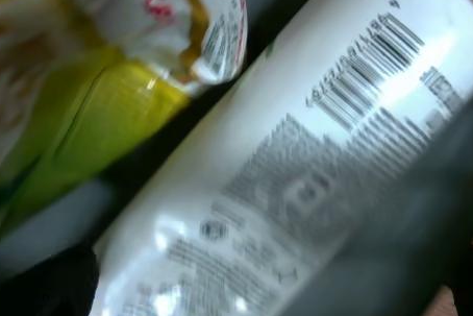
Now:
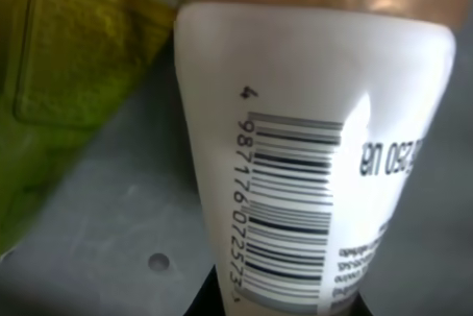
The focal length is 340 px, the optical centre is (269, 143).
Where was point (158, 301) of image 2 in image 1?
hidden
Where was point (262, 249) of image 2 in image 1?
moved
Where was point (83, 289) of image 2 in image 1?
hidden
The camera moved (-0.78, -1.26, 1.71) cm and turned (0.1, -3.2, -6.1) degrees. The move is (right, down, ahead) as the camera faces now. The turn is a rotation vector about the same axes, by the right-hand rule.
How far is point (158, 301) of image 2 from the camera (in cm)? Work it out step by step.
In image 1: hidden, so can't triangulate
Estimated depth ≈ 11.5 cm
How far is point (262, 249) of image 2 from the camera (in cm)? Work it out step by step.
In image 1: it moved, so can't triangulate
Estimated depth ≈ 6.7 cm
